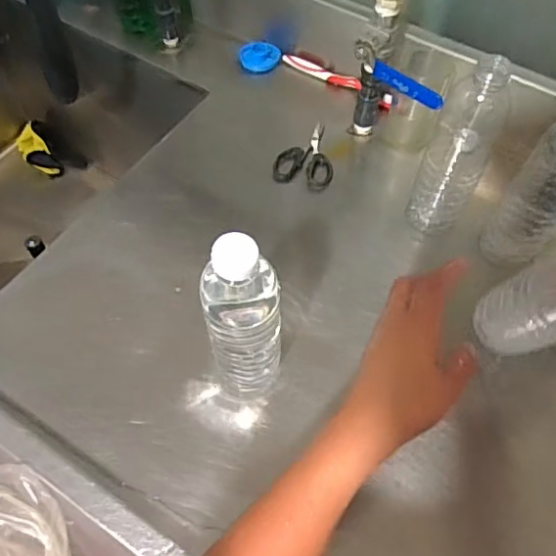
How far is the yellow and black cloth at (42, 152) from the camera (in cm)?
112.6
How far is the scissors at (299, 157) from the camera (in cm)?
68.7
